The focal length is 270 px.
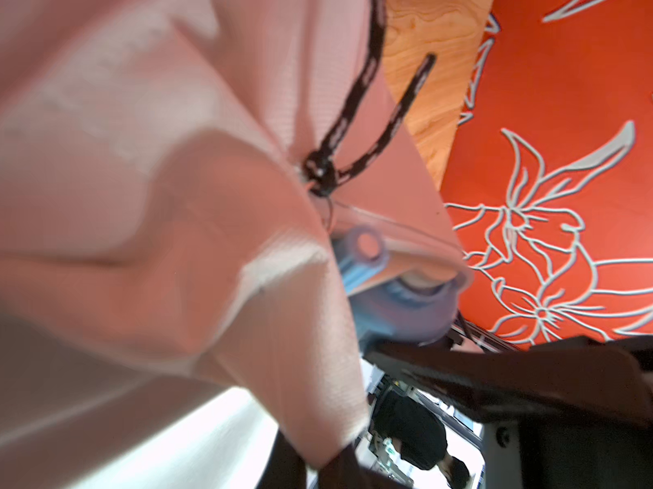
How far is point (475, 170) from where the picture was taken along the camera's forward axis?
61.6 cm

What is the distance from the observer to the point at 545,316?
0.667m

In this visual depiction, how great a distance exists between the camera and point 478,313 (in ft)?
2.524

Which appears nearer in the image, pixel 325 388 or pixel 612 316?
pixel 325 388

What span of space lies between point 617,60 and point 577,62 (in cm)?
4.5

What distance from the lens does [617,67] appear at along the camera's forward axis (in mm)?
434

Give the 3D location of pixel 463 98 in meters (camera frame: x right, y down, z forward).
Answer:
(0.230, -0.234, 0.477)

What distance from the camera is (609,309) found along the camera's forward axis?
583mm

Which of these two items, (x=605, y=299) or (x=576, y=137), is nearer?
(x=576, y=137)

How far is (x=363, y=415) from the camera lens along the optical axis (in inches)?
3.45

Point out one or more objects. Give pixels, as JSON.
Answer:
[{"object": "sharpener", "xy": [396, 296]}, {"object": "black zip cord", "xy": [341, 136]}]

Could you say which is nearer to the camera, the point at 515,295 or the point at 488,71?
the point at 488,71

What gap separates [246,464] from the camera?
0.591ft

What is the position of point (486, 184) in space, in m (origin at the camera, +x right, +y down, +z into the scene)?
(0.343, -0.122, 0.615)

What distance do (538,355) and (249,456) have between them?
0.573 feet

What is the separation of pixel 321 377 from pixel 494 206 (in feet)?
2.186

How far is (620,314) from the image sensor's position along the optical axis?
57.7cm

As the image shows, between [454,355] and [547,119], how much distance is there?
1.855 ft
